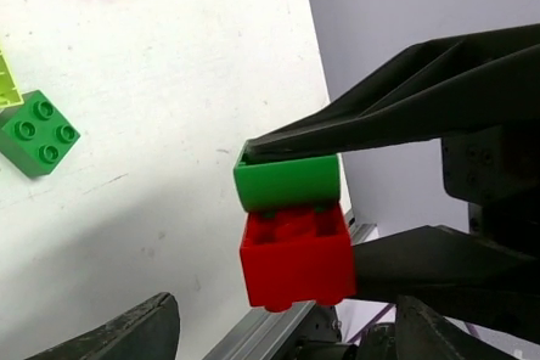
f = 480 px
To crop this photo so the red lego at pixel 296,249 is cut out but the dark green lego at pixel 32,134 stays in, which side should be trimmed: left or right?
right
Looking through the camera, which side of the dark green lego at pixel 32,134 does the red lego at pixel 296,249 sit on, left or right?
right
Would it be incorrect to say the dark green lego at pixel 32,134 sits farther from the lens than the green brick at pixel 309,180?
no
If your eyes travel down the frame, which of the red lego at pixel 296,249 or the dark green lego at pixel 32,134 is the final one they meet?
the red lego
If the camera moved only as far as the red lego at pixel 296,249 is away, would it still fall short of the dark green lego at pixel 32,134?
yes
